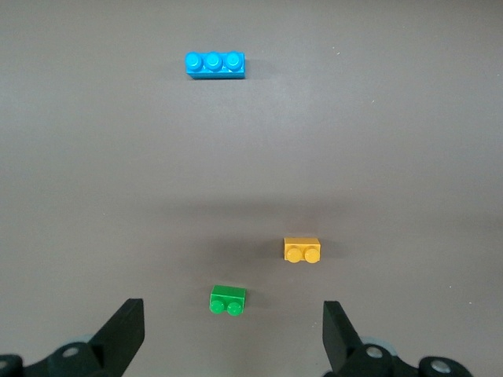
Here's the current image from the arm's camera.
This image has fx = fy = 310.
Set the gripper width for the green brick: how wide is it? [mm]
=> Approx. 62 millimetres.
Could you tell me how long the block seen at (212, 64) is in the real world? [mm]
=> Approx. 93 millimetres.
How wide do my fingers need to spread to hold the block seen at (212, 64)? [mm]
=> Approx. 41 millimetres.
